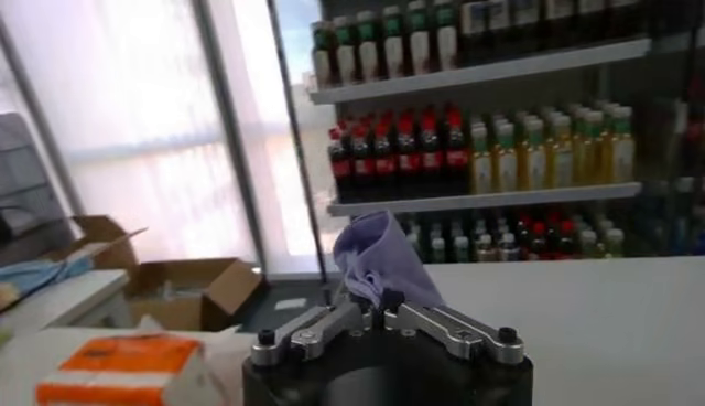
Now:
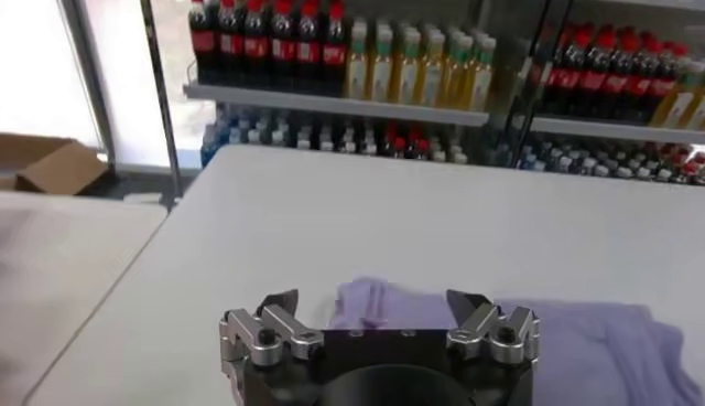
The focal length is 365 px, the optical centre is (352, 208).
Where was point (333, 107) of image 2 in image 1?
[462, 204]
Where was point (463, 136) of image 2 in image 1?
[611, 208]
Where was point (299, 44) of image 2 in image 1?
[423, 155]
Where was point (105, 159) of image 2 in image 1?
[258, 272]
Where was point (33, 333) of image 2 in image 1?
out of view
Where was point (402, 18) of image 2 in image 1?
[517, 108]
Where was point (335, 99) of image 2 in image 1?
[463, 197]
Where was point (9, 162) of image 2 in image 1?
[197, 282]
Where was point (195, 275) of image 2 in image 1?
out of view
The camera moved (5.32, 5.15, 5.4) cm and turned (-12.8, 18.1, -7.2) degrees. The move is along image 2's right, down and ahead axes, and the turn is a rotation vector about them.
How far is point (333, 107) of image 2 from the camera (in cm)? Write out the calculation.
Same point in image 1: (462, 204)
Lens distortion: small
Without the rotation = (462, 204) rotated by (12.8, -18.1, 7.2) degrees = (349, 129)
Parallax in y = 129 - 107 = 22 px
Pixels from centre = 129 - 208 = -79 px
Depth = (focal length * move down - pixels from centre * move ahead) / parallax = (365 * 5.15 - (-79) * 5.4) / 22 = (1879.75 - (-426.6)) / 22 = 2306.35 / 22 = 104.8 cm
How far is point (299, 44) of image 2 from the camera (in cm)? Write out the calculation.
Same point in image 1: (423, 155)
Lens distortion: small
Without the rotation = (423, 155) rotated by (12.8, -18.1, 7.2) degrees = (319, 71)
Parallax in y = 71 - 44 = 27 px
Pixels from centre = 71 - 208 = -137 px
Depth = (focal length * move down - pixels from centre * move ahead) / parallax = (365 * 5.15 - (-137) * 5.4) / 27 = (1879.75 - (-739.8)) / 27 = 2619.55 / 27 = 97.0 cm
